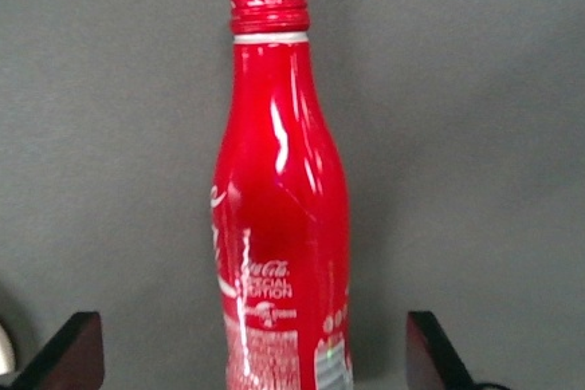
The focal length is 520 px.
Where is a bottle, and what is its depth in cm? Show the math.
Location: (283, 264)
Edges: (213, 224), (349, 221)
Size in pixels = √((349 - 213)² + (224 - 221)²) = 136 px
Real size ≈ 4.7 cm
Distance from the camera = focal length × real size / size in pixels = 520 × 4.7 / 136 = 18.0 cm
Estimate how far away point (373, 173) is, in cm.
21.9
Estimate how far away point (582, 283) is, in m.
0.227
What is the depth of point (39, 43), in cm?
21.1
